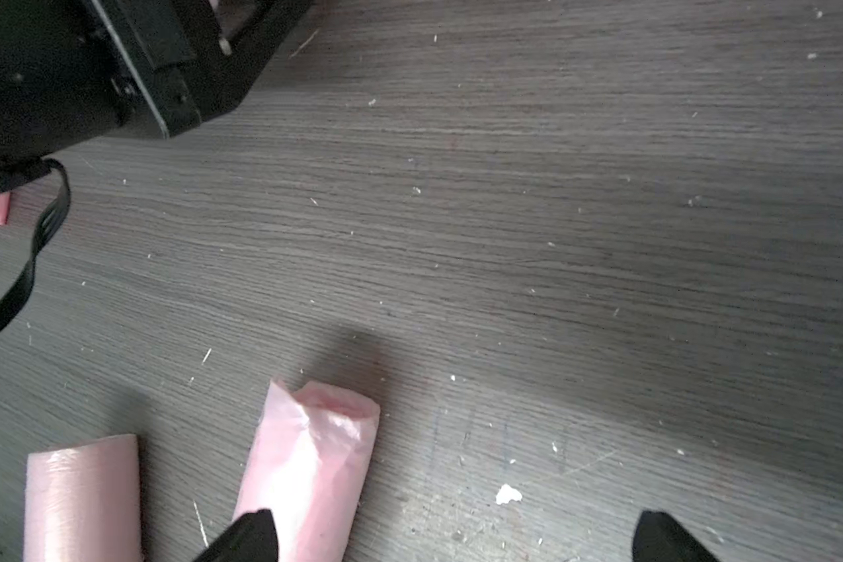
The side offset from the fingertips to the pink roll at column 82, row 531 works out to 20.0 cm to the left.
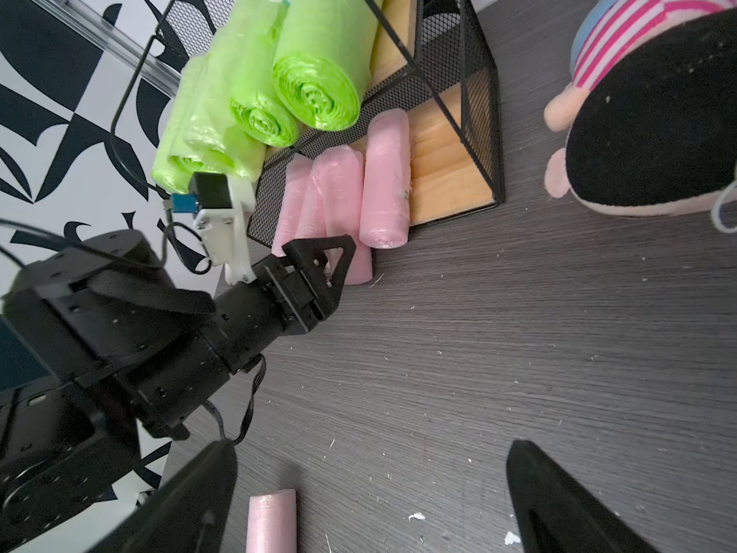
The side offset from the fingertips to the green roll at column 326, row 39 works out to 2.7 cm to the left.
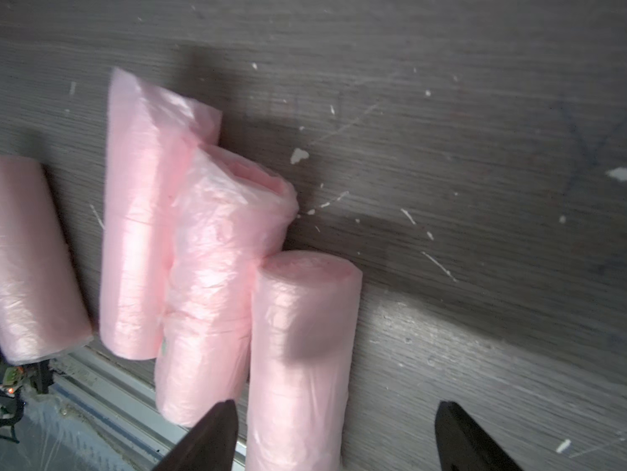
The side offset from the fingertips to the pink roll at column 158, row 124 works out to 8.1 cm to the left.
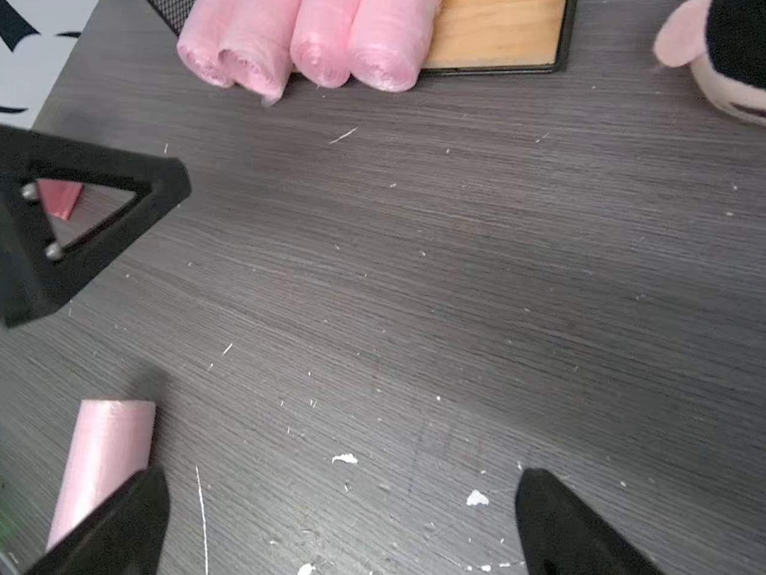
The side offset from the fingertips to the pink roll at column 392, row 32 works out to 2.5 cm to the right.
